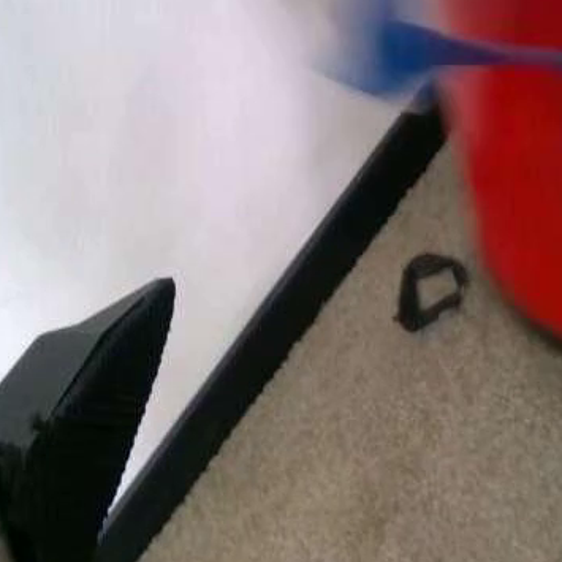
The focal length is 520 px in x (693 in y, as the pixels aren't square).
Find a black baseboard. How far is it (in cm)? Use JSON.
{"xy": [417, 135], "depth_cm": 48.7}
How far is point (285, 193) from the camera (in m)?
0.46
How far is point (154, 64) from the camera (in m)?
0.38
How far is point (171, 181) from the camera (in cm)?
41.2
